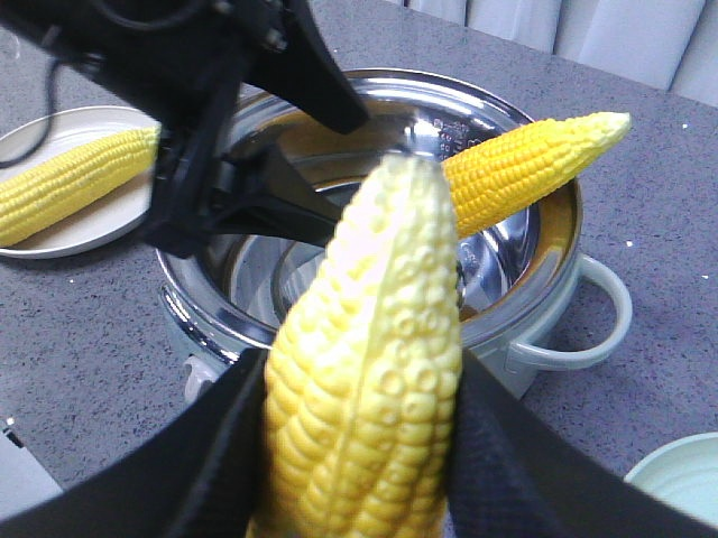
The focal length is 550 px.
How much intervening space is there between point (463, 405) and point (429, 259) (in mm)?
27

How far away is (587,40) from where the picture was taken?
64.0cm

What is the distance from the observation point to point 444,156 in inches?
15.54

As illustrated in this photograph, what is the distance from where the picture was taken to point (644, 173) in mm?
512

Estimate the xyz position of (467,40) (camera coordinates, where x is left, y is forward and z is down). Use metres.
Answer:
(-0.132, 0.688, -0.261)

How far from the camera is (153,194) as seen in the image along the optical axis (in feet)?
0.694

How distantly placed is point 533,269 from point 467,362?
0.584ft

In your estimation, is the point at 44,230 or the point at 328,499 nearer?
the point at 328,499

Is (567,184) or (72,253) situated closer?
(567,184)

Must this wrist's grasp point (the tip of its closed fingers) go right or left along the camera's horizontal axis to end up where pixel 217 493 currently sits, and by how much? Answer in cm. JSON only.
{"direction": "left", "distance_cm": 1.9}

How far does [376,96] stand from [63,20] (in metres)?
0.237

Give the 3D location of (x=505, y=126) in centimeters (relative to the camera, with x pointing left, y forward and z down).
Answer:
(-9.4, 36.1, -8.2)

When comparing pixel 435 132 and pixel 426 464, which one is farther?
pixel 435 132

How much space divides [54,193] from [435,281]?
458 mm

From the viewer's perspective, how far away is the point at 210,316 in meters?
0.253

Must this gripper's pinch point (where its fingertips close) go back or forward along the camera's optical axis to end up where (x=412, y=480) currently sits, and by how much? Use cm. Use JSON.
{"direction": "back", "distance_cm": 2.5}

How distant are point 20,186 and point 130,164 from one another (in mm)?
87

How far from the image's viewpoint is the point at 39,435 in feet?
1.191

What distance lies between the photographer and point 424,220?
9.4 cm

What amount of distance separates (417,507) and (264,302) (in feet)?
0.918

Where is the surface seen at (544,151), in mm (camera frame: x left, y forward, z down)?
(-99, 299, -54)

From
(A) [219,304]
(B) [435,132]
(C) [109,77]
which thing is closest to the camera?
(C) [109,77]

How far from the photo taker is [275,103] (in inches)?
14.99

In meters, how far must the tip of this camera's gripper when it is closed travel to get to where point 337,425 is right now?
0.029

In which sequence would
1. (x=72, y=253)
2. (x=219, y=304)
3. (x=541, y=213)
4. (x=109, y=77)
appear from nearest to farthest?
1. (x=109, y=77)
2. (x=219, y=304)
3. (x=541, y=213)
4. (x=72, y=253)

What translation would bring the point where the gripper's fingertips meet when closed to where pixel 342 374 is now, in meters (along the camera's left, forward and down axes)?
(0.003, -0.029, -0.010)

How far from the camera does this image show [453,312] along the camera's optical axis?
9.9 cm
